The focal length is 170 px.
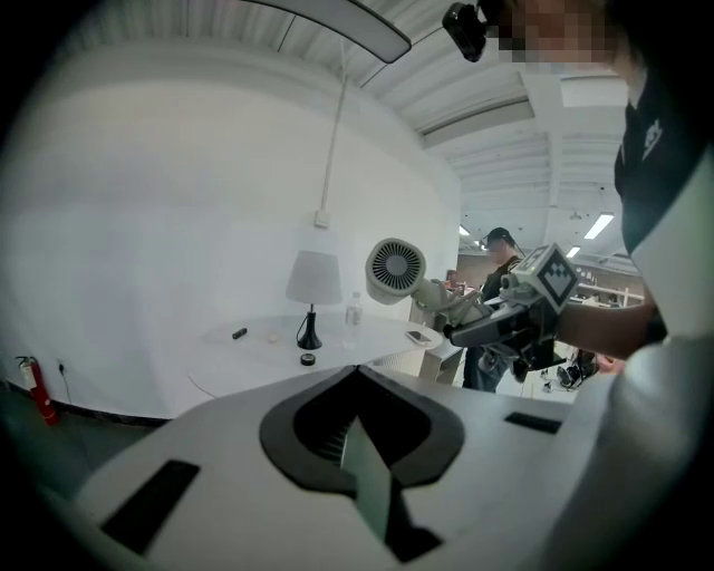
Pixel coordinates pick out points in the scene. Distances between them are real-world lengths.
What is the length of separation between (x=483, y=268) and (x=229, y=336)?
6.06 m

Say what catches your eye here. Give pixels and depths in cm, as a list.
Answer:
- dryer (394, 268): 19.2 cm

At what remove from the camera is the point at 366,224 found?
3.877ft

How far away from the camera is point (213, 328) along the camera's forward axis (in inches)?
27.79

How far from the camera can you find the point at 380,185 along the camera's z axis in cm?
121.4

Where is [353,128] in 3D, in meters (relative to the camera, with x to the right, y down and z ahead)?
(-0.029, -1.184, 0.996)

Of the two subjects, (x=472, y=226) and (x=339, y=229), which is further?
(x=472, y=226)

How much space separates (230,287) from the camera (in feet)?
2.44

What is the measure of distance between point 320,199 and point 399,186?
0.79 m

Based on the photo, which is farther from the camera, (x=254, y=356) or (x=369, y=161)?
(x=369, y=161)

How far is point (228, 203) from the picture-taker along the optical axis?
2.222 ft

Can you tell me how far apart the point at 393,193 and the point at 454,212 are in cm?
130.6

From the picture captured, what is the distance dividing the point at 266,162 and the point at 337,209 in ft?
1.68

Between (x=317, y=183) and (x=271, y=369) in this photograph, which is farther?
(x=317, y=183)

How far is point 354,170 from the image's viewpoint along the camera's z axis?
105.8cm

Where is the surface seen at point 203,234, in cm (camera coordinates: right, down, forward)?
(-74.8, -24.8, 63.4)

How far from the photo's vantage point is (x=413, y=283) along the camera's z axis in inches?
7.42

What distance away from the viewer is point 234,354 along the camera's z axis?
48.3cm
